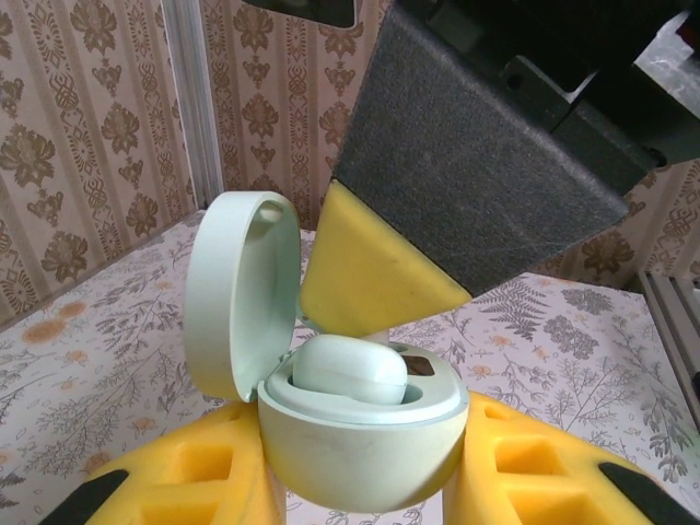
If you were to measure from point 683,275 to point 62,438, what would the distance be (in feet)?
2.505

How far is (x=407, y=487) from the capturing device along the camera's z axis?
7.0 cm

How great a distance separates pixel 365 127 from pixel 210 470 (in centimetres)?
6.6

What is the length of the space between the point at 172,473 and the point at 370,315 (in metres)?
0.047

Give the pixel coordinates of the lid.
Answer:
(242, 290)

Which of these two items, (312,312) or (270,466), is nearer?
(270,466)

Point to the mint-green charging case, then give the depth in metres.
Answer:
(361, 448), 0.067 metres

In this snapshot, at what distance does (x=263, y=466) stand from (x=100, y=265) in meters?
0.661

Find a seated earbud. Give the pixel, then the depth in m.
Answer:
[347, 369], 0.075 m

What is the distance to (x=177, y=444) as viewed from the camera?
70mm

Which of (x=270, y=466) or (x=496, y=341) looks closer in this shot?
(x=270, y=466)

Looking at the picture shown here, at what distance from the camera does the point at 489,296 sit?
21.79 inches

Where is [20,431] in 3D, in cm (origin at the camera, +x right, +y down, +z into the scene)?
(-28.7, 14.5, 36.3)

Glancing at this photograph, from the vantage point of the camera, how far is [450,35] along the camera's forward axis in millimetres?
80

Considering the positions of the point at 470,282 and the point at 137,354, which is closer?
the point at 470,282

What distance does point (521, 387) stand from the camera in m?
0.422

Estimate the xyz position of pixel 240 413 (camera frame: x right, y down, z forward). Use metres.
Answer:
(-0.022, 0.029, 0.081)

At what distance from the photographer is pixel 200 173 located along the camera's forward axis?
2.533ft

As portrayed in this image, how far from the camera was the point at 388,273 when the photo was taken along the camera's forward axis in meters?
0.084

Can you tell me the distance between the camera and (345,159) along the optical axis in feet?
0.260
